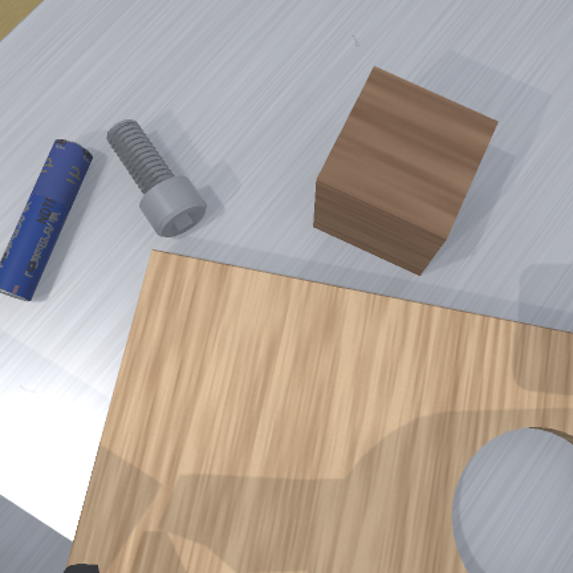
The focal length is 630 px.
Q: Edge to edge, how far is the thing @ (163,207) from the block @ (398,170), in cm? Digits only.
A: 2.9
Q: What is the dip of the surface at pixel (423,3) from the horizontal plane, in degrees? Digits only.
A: 0
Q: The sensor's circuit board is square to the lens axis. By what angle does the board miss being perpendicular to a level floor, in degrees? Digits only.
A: 76
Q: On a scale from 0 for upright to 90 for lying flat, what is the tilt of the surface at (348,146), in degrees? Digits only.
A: 90
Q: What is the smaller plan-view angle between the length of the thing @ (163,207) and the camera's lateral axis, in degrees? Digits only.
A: 56
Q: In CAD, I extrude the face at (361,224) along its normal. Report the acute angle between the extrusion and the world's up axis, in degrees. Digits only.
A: 90
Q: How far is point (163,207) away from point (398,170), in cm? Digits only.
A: 6.1
